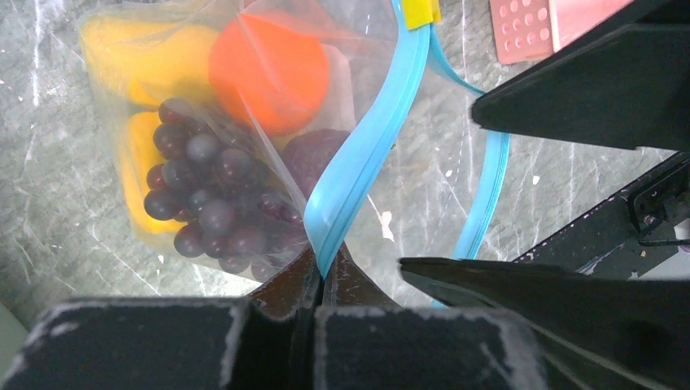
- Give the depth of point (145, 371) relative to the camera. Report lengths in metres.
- 0.03 metres
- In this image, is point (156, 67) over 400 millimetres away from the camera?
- no
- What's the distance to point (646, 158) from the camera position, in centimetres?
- 41 centimetres
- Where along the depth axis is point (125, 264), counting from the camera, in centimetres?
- 31 centimetres
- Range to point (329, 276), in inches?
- 4 inches
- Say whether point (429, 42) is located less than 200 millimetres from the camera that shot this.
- yes
